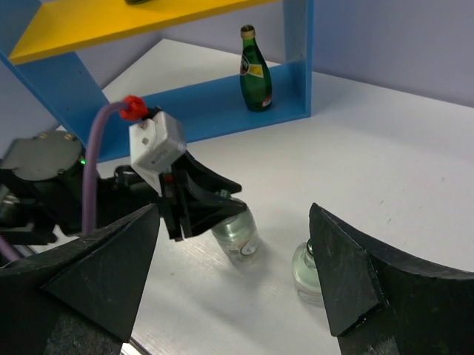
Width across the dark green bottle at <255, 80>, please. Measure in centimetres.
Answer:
5.5cm
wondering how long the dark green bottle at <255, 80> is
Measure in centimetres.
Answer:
15.4cm
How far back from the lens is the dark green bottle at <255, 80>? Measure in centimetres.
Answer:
60.6cm
